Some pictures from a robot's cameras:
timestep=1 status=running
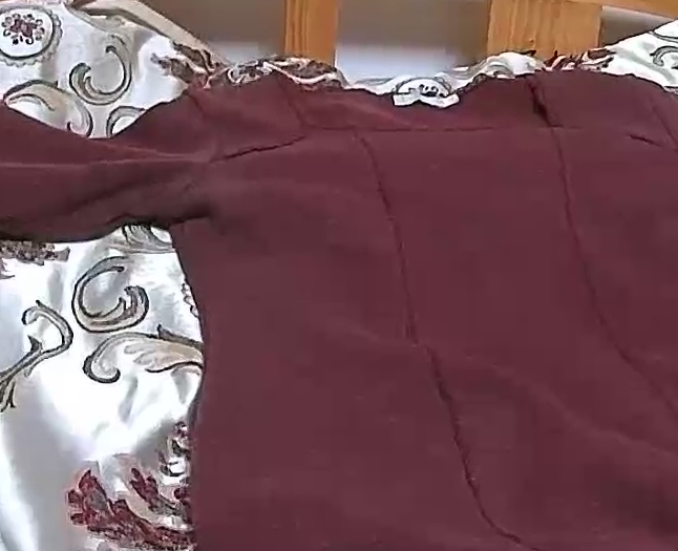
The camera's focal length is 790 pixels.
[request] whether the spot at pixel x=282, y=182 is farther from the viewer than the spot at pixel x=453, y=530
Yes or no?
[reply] Yes
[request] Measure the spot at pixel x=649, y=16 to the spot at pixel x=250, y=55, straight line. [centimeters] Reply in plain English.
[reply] Just about 40.2cm.
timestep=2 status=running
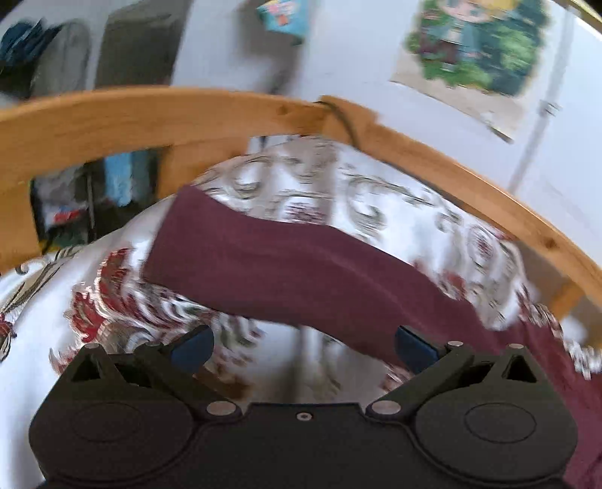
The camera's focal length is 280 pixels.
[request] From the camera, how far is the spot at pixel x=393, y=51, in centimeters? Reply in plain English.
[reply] It's roughly 41.6cm from the lens.
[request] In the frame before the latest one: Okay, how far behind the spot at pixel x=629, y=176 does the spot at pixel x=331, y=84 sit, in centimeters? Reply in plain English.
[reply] About 13.7cm.
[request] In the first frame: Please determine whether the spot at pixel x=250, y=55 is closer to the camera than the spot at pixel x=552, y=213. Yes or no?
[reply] No
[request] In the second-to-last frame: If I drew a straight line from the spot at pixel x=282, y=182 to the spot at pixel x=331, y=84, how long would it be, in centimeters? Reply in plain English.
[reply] I'd say 19.3cm.
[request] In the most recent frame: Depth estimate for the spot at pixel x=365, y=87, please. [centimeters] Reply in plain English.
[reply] The camera is 47.8cm from the spot at pixel x=365, y=87.
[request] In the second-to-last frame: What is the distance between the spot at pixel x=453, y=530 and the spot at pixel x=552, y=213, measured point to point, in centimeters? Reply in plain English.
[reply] About 27.9cm.
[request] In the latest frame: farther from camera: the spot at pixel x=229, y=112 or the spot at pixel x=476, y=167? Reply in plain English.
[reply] The spot at pixel x=476, y=167, I'd say.
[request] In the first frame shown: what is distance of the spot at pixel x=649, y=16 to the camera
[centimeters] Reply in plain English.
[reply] It's 73.5cm away.
